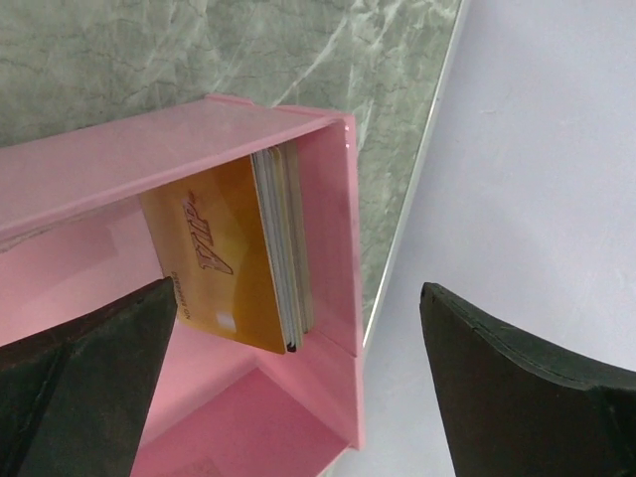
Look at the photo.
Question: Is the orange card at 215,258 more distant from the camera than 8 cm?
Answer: yes

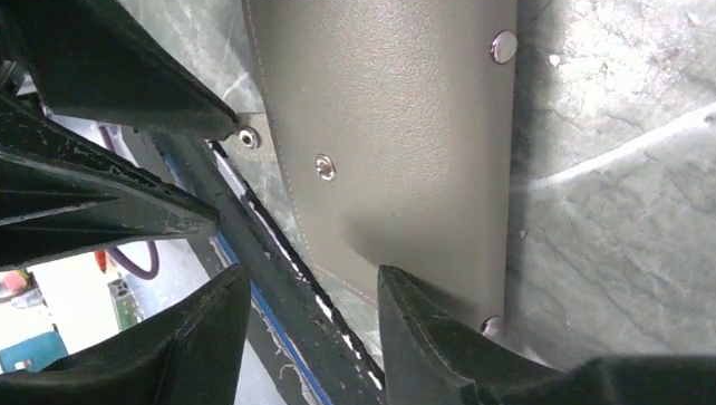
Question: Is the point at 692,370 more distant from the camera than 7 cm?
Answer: no

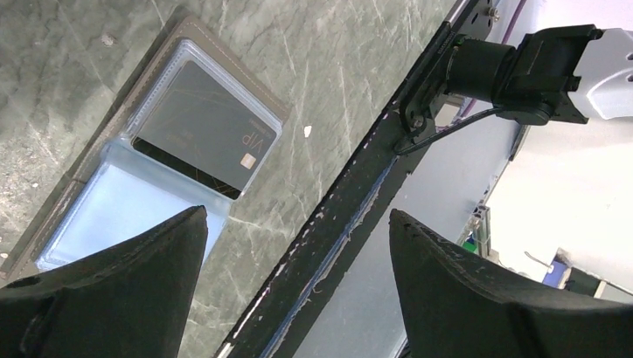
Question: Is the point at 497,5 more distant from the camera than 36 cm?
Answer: yes

